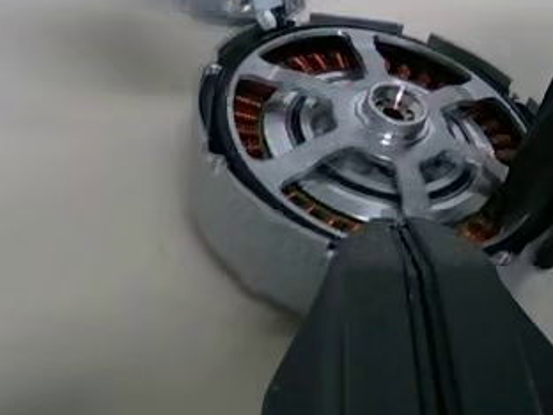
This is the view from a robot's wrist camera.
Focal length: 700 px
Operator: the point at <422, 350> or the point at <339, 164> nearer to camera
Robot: The point at <422, 350> is nearer the lens.
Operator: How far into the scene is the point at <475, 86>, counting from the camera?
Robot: 7.0 inches or so.
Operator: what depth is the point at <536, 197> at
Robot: I'd estimate 6.0 inches.
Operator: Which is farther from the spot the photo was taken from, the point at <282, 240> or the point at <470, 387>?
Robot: The farther one is the point at <282, 240>.
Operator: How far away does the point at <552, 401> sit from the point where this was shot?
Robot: The depth is 2.4 inches.
